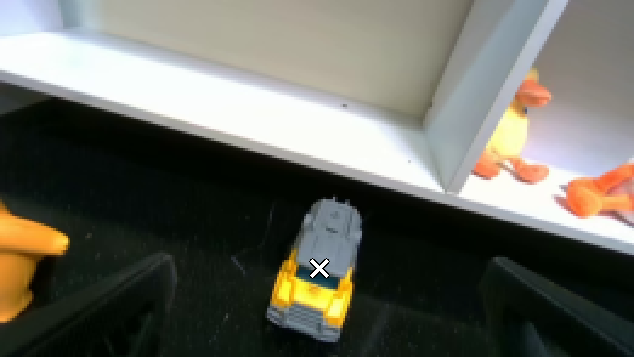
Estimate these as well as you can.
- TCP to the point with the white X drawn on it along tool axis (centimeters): 10.2
